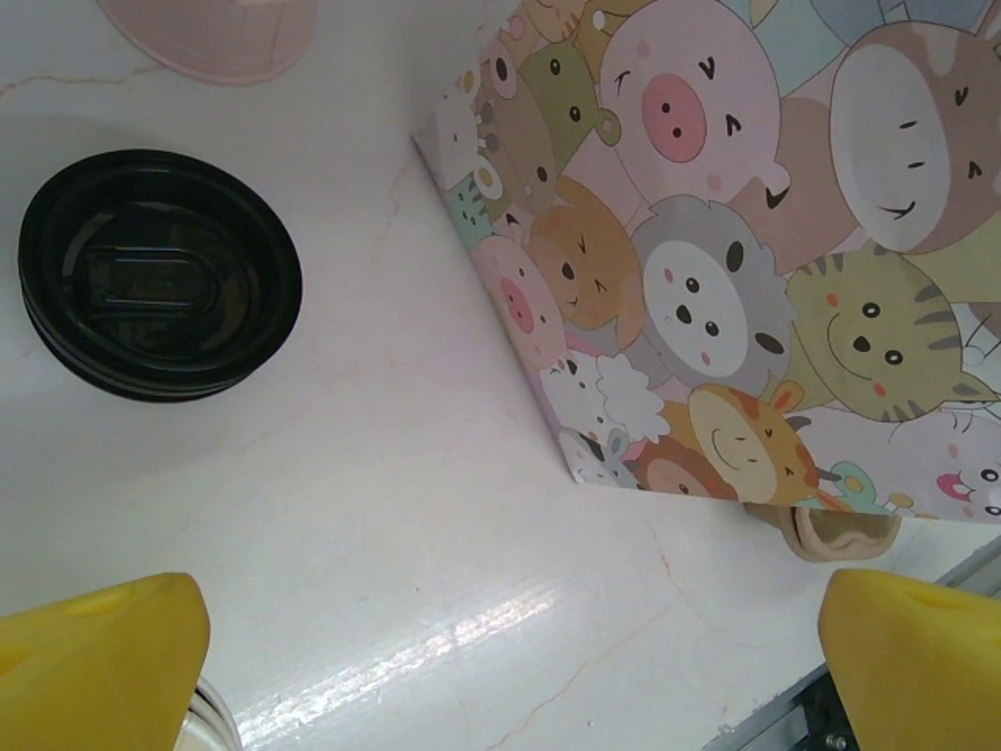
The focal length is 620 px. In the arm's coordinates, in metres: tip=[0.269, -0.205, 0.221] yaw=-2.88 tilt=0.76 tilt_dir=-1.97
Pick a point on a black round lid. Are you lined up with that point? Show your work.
Black round lid: at (161, 277)
Where the gripper would land if lowered straight down: (279, 510)
Error right in the image ≈ -0.050 m
Error up in the image ≈ 0.090 m
Image right, in the arm's axes = (cos(yaw), sin(yaw)) = (cos(-2.88), sin(-2.88)) = (-0.966, -0.259)
Image up, in the arm's axes = (-sin(yaw), cos(yaw)) = (0.259, -0.966)
Move = error right × image right + error up × image up = -0.050 × (-0.966, -0.259) + 0.090 × (0.259, -0.966) = (0.072, -0.074) m
Target = tip + move = (0.269, -0.205) + (0.072, -0.074) = (0.341, -0.279) m
Distance to move = √(0.072² + (-0.074)²) = 0.103 m
Lined up (within 0.02 m)? 0.103 ≥ 0.02, so no
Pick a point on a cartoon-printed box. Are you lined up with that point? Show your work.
Cartoon-printed box: at (721, 204)
Where the gripper would land if lowered straight down: (279, 510)
Error right in the image ≈ 0.097 m
Error up in the image ≈ 0.095 m
Image right, in the arm's axes = (cos(yaw), sin(yaw)) = (cos(-2.88), sin(-2.88)) = (-0.966, -0.259)
Image up, in the arm's axes = (-sin(yaw), cos(yaw)) = (0.259, -0.966)
Move = error right × image right + error up × image up = 0.097 × (-0.966, -0.259) + 0.095 × (0.259, -0.966) = (-0.069, -0.117) m
Target = tip + move = (0.269, -0.205) + (-0.069, -0.117) = (0.200, -0.322) m
Distance to move = √((-0.069)² + (-0.117)²) = 0.136 m
Lined up (within 0.02 m)? 0.136 ≥ 0.02, so no
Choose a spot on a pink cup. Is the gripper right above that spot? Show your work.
Pink cup: at (213, 39)
Where the gripper would land if lowered straight down: (279, 510)
Error right in the image ≈ -0.037 m
Error up in the image ≈ 0.189 m
Image right, in the arm's axes = (cos(yaw), sin(yaw)) = (cos(-2.88), sin(-2.88)) = (-0.966, -0.259)
Image up, in the arm's axes = (-sin(yaw), cos(yaw)) = (0.259, -0.966)
Move = error right × image right + error up × image up = -0.037 × (-0.966, -0.259) + 0.189 × (0.259, -0.966) = (0.085, -0.173) m
Target = tip + move = (0.269, -0.205) + (0.085, -0.173) = (0.354, -0.378) m
Distance to move = √(0.085² + (-0.173)²) = 0.193 m
Lined up (within 0.02 m)? 0.193 ≥ 0.02, so no
